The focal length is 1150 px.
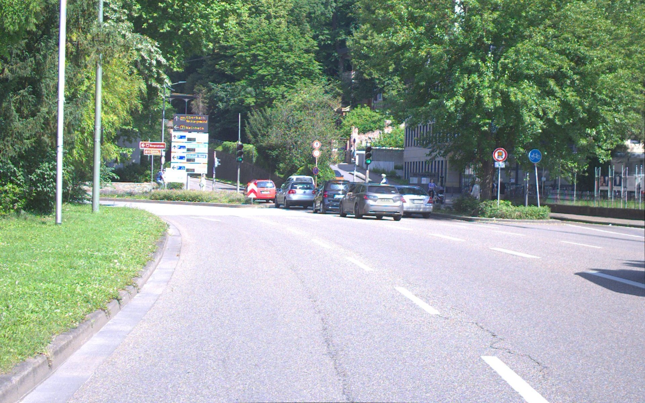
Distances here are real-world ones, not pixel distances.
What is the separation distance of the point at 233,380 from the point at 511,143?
4750cm

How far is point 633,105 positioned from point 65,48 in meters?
29.1

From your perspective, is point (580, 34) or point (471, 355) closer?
point (471, 355)

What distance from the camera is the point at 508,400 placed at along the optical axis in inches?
313

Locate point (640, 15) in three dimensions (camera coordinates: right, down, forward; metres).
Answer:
(14.43, -8.14, 51.93)

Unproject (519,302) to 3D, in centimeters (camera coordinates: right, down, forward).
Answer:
(244, 128, 1409)

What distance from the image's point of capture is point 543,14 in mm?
49760

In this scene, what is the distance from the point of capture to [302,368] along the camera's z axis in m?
9.06

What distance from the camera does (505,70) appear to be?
4872 centimetres

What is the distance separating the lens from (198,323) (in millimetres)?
11748

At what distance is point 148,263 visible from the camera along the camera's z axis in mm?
17468

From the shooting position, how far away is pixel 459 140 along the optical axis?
56.4m

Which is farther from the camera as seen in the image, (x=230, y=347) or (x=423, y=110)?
(x=423, y=110)

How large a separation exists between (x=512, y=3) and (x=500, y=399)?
41.4m

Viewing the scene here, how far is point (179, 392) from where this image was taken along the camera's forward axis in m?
8.22

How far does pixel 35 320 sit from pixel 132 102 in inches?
1486

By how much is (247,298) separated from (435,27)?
3899 centimetres

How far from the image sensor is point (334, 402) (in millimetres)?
7859

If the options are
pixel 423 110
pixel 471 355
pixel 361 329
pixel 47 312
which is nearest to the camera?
pixel 471 355

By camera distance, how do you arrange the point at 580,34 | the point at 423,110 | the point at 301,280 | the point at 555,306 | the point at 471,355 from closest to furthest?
the point at 471,355
the point at 555,306
the point at 301,280
the point at 580,34
the point at 423,110

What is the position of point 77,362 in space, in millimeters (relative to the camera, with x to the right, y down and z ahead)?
(-1961, 1327, 9289)

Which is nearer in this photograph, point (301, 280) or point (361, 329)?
point (361, 329)

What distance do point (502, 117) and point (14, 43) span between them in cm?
3181
